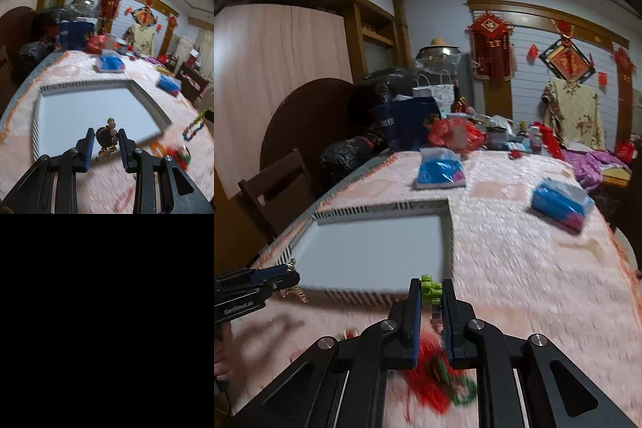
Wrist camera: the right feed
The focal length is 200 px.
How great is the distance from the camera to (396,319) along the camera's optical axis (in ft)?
0.257

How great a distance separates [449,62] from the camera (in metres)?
1.516

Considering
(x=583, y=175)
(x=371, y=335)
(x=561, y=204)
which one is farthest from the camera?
(x=583, y=175)

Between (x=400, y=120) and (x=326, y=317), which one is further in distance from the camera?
(x=400, y=120)

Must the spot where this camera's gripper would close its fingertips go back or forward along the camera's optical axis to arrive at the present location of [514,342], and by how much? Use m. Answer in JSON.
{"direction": "back", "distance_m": 0.064}

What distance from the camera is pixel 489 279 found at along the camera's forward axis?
27.5 centimetres

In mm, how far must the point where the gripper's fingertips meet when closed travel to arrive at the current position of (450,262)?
183

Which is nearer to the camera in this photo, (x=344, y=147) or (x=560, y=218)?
(x=560, y=218)

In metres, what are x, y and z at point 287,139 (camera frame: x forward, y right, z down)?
(0.882, -0.772, -0.438)

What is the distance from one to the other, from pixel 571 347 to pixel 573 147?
2.574 metres

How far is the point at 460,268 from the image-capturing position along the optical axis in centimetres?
29.9

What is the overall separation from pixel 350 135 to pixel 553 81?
2492 millimetres

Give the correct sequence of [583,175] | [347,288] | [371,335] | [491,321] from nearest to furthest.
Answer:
[371,335] → [491,321] → [347,288] → [583,175]

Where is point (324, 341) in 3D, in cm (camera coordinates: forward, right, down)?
(5.7, -3.9, 4.6)

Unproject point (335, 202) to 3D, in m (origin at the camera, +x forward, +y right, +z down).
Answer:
(0.560, -0.274, -0.038)

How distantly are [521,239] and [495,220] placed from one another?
0.073 metres

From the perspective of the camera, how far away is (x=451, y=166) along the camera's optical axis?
21.10 inches

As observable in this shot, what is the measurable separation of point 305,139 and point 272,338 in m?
1.122

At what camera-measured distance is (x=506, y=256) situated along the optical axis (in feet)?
1.013

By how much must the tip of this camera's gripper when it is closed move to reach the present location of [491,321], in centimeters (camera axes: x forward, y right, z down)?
(9.2, 7.9, 8.2)

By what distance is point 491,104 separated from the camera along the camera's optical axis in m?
2.314

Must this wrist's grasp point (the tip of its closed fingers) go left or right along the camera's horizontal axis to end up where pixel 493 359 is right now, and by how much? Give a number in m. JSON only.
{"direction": "right", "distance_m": 0.022}

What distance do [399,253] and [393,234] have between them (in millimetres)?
56

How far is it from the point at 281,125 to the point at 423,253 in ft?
3.626

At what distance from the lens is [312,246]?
39.0 cm

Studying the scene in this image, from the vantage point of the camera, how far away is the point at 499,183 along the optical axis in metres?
0.533
